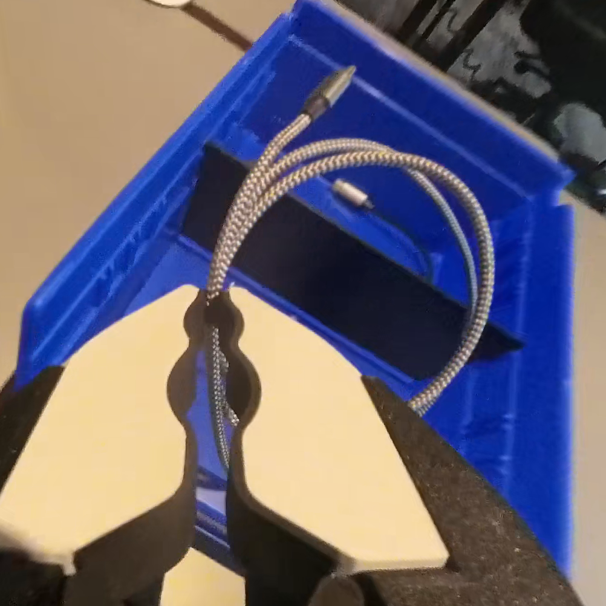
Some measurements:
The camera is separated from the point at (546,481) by 8.9 in.
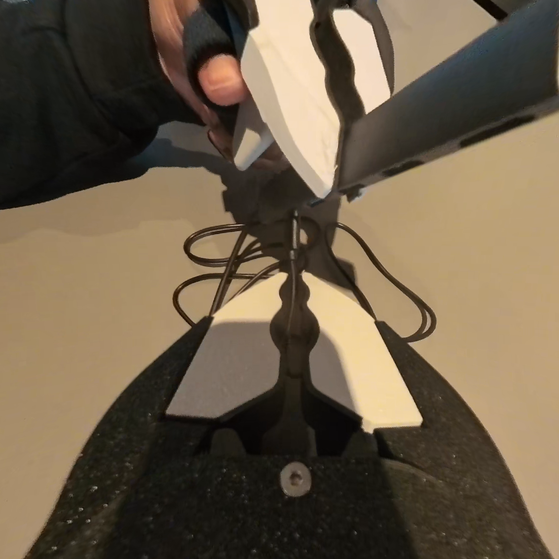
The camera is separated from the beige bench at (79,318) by 7.4 in.
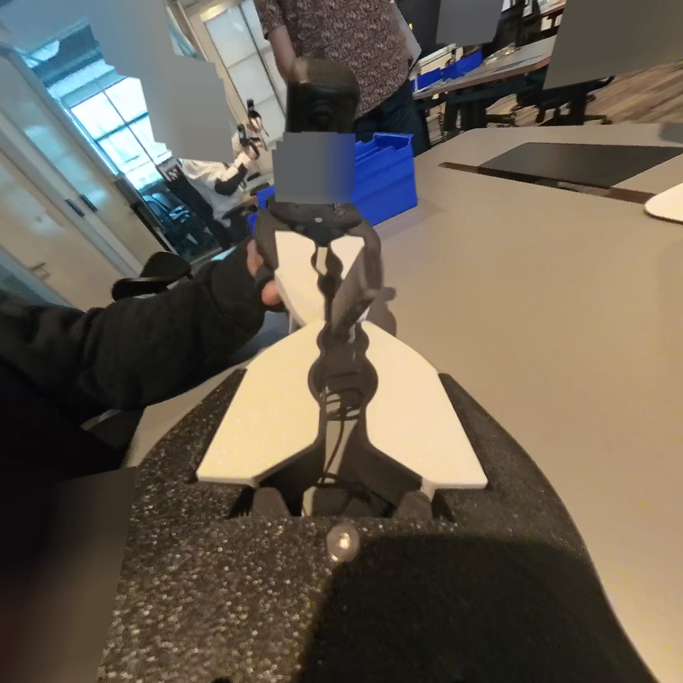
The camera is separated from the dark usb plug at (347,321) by 5.4 in.
